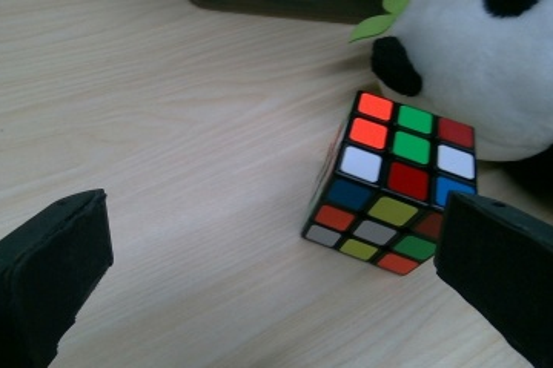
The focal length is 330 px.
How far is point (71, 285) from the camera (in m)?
0.071
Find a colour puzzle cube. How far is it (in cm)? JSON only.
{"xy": [401, 155], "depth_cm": 13.8}
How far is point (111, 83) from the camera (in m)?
0.229
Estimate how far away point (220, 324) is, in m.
0.148
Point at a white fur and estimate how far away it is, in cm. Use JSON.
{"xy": [490, 62], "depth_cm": 15.5}
